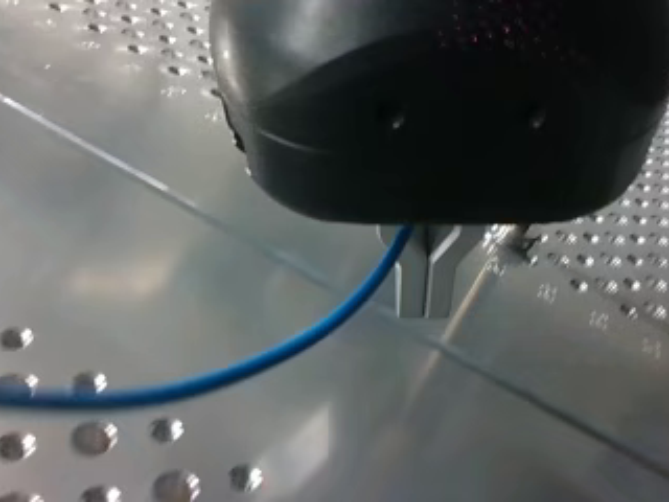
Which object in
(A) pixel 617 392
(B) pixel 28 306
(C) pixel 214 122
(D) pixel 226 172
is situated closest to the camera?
(B) pixel 28 306

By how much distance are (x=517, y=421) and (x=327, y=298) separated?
0.06 metres

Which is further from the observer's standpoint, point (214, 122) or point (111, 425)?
point (214, 122)

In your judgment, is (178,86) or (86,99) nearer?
(86,99)

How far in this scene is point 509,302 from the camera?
0.21 meters

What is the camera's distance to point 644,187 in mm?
324

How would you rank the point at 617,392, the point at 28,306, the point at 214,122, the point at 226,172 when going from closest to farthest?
1. the point at 28,306
2. the point at 617,392
3. the point at 226,172
4. the point at 214,122

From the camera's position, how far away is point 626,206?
11.84 inches

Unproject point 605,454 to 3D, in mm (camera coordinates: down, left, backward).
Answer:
(56, -74, -169)

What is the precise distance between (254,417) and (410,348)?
5.3cm

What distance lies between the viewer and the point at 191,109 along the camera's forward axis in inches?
9.70

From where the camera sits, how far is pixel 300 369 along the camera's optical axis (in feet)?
0.53

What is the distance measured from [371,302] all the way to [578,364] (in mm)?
70

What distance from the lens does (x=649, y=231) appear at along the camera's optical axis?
11.22 inches

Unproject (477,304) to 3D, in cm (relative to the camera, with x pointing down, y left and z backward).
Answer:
(1.8, -4.7, -20.6)

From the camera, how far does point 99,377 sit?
14.4 cm

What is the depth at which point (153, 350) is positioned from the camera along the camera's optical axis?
154mm

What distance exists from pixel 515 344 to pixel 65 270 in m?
0.13

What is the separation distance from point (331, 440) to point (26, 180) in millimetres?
114

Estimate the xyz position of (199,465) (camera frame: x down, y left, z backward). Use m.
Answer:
(0.045, 0.028, -0.134)

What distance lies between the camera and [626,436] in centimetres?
17.8

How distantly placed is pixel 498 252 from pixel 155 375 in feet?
0.45

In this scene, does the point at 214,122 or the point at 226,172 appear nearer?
the point at 226,172
